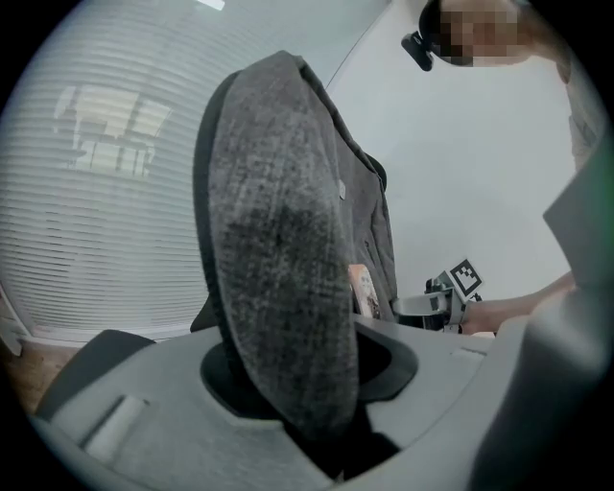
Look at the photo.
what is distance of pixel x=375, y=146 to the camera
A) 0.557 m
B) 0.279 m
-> A
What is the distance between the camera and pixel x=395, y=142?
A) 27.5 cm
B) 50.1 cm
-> B
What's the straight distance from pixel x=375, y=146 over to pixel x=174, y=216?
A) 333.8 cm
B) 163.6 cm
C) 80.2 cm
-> C
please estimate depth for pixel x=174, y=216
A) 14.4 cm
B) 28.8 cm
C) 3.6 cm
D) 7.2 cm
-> B
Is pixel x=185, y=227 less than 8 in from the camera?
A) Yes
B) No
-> B
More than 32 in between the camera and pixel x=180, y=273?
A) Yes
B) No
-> B
